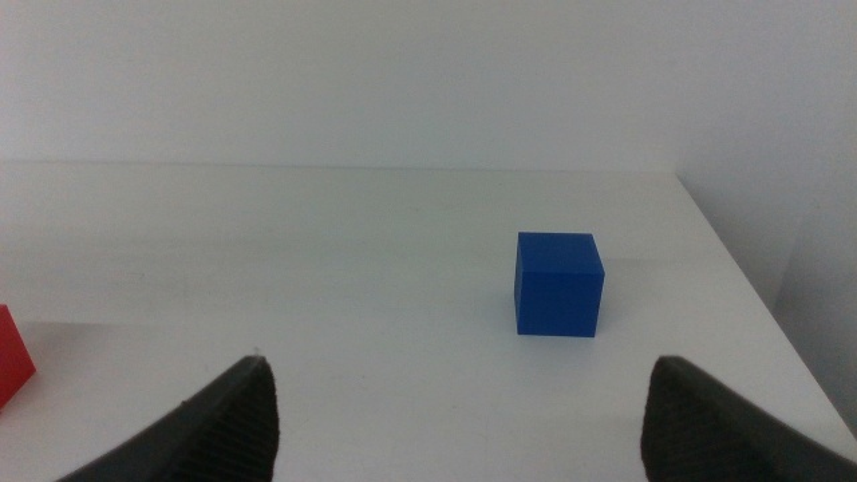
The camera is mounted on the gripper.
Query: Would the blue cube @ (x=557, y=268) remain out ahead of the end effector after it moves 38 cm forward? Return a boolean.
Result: False
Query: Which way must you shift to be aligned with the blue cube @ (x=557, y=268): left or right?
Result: Hmm, right.
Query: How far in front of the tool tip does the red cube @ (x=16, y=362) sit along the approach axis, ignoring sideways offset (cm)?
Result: 20.0 cm in the pointing direction.
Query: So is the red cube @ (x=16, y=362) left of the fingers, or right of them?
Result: Left, as far as I can tell.
